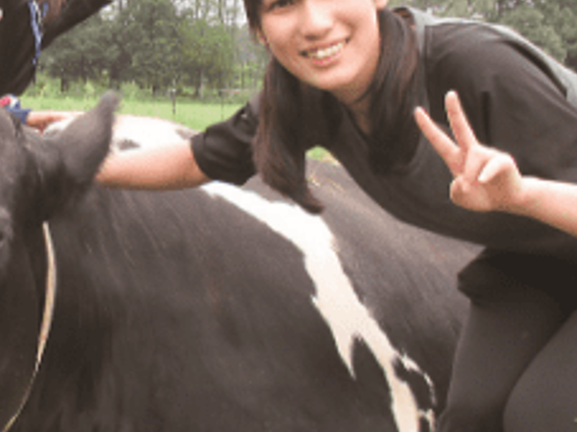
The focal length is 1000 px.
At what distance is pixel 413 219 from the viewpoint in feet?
8.84

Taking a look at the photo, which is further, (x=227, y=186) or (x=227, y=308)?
(x=227, y=186)

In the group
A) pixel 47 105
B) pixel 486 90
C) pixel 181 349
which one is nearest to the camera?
pixel 486 90

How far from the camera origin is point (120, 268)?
2.75m

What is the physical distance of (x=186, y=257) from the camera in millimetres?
2911

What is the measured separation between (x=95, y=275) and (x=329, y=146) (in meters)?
0.71

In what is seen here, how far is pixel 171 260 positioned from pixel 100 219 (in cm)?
24

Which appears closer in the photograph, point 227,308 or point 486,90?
point 486,90

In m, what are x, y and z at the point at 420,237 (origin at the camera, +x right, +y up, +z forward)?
(0.48, -0.08, 3.86)

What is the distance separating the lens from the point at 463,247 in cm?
398

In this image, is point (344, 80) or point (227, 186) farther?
point (227, 186)

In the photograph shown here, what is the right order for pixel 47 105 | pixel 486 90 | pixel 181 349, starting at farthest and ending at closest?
1. pixel 47 105
2. pixel 181 349
3. pixel 486 90

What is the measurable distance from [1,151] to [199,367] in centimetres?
90

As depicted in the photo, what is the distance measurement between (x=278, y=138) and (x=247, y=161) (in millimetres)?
229

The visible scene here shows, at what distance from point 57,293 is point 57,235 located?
0.53 ft

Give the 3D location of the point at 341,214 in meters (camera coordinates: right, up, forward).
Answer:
(0.18, 0.00, 3.57)

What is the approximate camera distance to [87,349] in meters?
2.60

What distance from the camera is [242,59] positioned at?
46.2 meters

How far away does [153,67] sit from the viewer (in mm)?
37915

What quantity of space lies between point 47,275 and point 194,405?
0.60 meters

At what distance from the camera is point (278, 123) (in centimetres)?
259

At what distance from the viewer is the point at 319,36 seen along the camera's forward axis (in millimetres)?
2308

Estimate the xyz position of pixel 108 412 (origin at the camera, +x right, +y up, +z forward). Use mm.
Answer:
(-475, -523, 2593)
